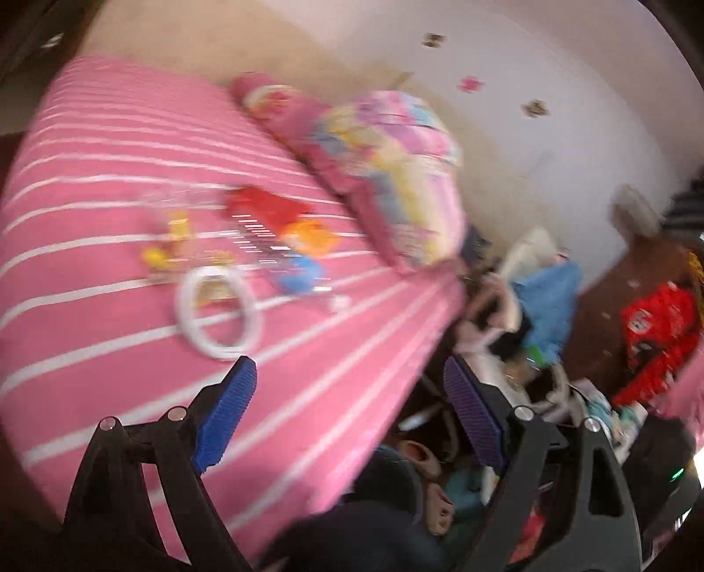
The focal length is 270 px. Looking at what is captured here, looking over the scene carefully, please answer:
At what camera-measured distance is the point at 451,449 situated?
41.94 inches

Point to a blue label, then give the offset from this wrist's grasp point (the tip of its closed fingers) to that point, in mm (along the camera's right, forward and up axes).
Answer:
(299, 269), offset (-70, 245, 59)

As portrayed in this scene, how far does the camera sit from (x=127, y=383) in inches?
6.34

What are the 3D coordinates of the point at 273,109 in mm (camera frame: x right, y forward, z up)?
(-290, 836, 670)

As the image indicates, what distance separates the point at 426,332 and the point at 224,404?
2.109 ft

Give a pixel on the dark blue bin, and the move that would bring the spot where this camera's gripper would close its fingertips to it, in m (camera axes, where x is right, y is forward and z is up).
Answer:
(387, 480), offset (0.100, 0.442, -0.473)

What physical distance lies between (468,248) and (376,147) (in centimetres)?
98.3

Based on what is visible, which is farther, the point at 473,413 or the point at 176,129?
the point at 176,129

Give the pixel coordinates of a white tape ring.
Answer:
[216, 308]

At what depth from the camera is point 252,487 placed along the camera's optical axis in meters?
0.19

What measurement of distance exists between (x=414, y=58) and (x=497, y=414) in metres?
2.50

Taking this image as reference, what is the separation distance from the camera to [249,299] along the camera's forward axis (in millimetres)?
303

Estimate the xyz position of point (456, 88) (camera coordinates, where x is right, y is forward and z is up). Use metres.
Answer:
(0.808, 1.533, 1.508)

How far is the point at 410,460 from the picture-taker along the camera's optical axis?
92.9cm

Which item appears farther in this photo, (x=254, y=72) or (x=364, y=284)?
(x=254, y=72)

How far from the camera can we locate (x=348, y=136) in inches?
27.80

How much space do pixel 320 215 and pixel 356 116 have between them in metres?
0.34

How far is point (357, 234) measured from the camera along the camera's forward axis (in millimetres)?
782

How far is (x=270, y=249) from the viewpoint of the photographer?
38.3 centimetres

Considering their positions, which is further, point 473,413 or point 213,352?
point 213,352
